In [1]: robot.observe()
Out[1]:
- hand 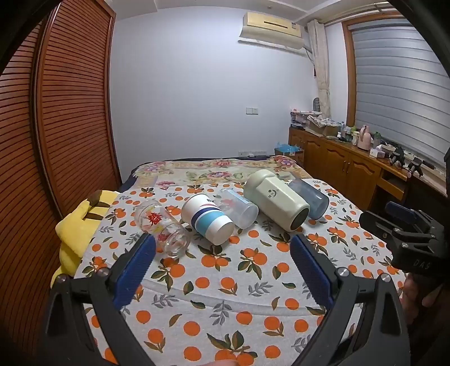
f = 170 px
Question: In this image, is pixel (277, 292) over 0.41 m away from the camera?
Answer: no

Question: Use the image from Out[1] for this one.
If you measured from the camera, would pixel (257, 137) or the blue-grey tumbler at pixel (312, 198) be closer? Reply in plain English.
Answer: The blue-grey tumbler at pixel (312, 198) is closer to the camera.

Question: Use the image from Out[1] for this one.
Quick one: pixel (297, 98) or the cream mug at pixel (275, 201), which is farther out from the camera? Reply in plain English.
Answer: Pixel (297, 98) lies farther out.

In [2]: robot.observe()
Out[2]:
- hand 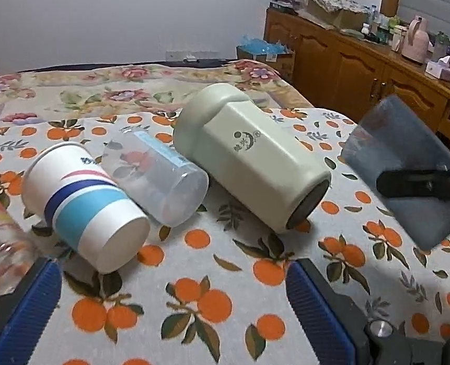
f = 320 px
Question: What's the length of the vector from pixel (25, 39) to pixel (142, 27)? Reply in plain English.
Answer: Somewhere around 0.803 m.

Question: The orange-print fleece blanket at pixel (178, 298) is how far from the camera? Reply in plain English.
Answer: Depth: 0.214 m.

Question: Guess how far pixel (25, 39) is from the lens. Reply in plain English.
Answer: Around 1.638 m.

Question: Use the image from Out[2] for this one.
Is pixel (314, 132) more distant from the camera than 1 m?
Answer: no

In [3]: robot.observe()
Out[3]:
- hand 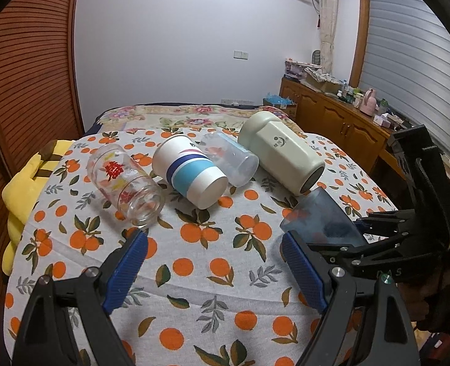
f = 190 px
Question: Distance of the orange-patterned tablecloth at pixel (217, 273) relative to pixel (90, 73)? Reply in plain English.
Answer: About 2.350 m, straight-line.

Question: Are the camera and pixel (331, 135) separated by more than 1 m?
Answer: yes

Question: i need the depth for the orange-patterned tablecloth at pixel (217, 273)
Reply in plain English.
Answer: About 0.177 m.

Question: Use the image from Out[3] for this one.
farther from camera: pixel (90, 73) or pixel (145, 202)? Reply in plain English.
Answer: Pixel (90, 73).

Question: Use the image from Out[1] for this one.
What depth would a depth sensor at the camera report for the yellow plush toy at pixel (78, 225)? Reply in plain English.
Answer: About 0.397 m from the camera.

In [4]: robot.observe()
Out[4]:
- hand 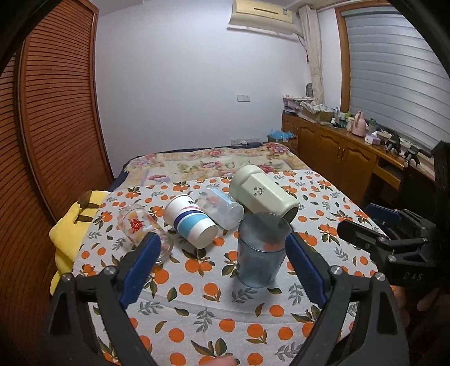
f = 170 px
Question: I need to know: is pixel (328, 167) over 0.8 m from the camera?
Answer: yes

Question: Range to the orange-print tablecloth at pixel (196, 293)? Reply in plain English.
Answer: It's about 0.215 m away.

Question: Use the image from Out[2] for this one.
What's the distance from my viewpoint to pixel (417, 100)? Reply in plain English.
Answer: 1.256 m.

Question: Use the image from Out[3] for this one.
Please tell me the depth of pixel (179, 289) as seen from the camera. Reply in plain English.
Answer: Roughly 0.156 m from the viewpoint.

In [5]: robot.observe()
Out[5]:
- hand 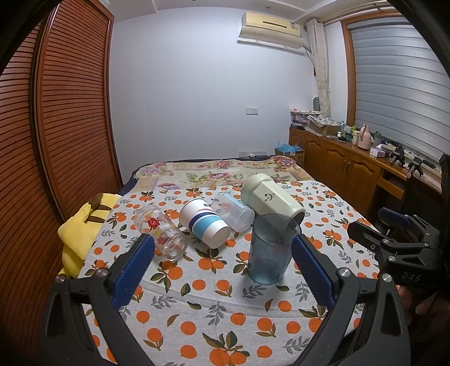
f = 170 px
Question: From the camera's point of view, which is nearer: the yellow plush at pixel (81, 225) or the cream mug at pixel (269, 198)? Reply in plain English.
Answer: The cream mug is nearer the lens.

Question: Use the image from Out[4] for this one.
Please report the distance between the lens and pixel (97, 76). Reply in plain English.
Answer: Maybe 1.415 m.

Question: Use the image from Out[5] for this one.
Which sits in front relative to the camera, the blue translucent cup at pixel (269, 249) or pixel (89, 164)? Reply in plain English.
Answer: The closer one is the blue translucent cup at pixel (269, 249).

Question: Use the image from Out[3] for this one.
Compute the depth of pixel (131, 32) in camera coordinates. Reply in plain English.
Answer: About 1.335 m.

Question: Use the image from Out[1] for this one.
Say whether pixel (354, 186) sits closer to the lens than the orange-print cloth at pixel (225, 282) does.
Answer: no

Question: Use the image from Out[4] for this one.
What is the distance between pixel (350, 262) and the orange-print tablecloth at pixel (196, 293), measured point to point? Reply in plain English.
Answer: 0.277 m

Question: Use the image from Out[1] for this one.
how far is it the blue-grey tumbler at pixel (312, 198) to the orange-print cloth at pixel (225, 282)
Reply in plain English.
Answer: It's about 0.260 m.

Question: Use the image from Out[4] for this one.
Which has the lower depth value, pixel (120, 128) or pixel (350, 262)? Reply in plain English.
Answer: Should be pixel (350, 262).

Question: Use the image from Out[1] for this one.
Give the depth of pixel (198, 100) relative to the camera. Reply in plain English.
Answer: Roughly 1.968 m from the viewpoint.

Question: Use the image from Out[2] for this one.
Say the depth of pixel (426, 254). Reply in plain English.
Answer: 0.293 m, roughly.

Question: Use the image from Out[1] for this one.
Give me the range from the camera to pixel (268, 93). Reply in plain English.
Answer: That's 2.058 m.

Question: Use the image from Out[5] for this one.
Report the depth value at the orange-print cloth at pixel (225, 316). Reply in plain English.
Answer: That's 0.190 m.

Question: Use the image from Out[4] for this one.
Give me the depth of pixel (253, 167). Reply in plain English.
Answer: Approximately 0.362 m.

